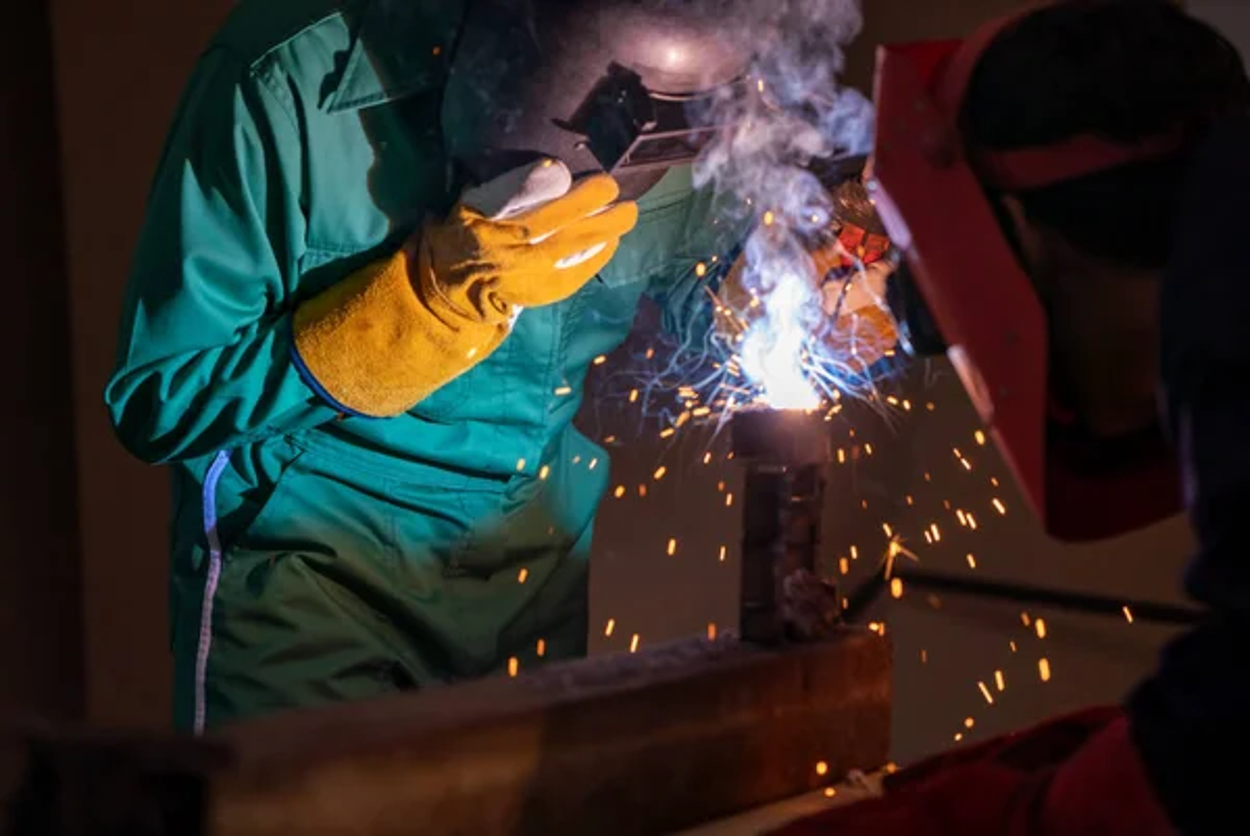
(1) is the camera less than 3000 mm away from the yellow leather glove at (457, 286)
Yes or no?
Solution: yes
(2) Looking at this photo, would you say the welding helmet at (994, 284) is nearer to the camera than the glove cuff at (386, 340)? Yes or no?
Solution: yes
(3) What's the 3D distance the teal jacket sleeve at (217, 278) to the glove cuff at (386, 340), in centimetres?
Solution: approx. 14.3 cm
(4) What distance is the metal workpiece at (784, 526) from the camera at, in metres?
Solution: approx. 1.479 m
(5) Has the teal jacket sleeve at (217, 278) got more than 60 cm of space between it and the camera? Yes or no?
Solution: yes
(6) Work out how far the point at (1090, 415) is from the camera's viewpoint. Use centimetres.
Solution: approx. 125.5 cm
